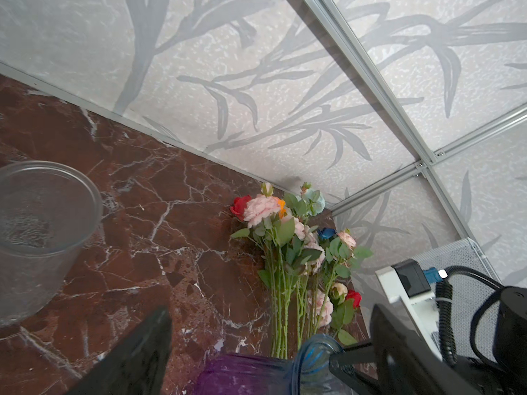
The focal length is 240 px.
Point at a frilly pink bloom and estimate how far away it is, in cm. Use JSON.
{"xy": [324, 311], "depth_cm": 58.3}
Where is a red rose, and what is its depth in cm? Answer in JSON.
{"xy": [241, 201], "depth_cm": 55.2}
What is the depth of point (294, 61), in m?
0.467
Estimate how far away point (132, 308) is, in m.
0.343
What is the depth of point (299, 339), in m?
0.518
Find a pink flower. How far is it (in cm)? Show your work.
Location: (262, 205)
Opposite edges: (243, 217), (276, 198)
Apparent size = √((276 − 243)² + (217 − 198)²) = 38 px
Physical size ≈ 8.0 cm
Depth = focal length × physical size ÷ apparent size = 240 × 8.0 ÷ 38 = 50.5 cm
